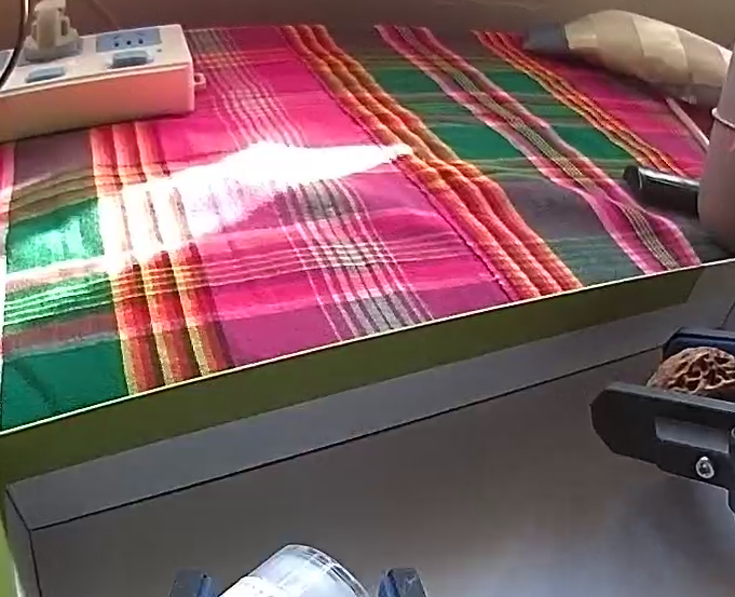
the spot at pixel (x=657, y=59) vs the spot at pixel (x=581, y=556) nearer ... spot at pixel (x=581, y=556)
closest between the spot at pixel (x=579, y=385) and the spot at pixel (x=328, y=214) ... spot at pixel (x=579, y=385)
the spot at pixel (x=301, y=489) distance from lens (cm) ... 15.2
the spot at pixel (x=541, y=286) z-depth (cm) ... 22.8
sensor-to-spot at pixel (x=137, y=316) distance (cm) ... 19.1
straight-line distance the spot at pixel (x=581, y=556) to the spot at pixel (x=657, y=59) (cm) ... 38.5
